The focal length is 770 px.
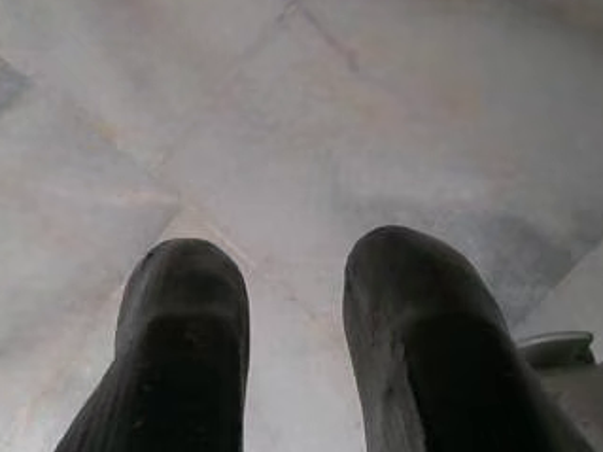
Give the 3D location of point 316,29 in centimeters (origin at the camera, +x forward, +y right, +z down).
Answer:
(66.8, 1.1, -17.0)

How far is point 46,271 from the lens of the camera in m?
0.681

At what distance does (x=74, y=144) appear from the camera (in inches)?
26.80

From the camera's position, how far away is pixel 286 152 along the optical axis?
2.192 feet

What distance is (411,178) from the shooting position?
26.04 inches

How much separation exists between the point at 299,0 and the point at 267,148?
5.15 inches

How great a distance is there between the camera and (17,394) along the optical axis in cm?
68.2

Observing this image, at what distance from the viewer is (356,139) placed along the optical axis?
0.664 meters

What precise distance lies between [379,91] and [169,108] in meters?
0.184

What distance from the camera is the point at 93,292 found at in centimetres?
67.8

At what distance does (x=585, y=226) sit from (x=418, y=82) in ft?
0.598

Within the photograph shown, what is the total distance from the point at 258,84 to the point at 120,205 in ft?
0.535

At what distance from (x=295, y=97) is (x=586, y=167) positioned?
0.819 feet

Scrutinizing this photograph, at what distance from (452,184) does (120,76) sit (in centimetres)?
30.7

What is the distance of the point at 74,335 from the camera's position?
2.226ft

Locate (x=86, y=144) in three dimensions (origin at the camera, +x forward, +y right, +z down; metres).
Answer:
(0.680, -0.196, -0.074)

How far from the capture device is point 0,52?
68.7 cm

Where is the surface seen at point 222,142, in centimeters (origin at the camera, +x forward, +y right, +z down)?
(67.2, -7.1, -7.3)
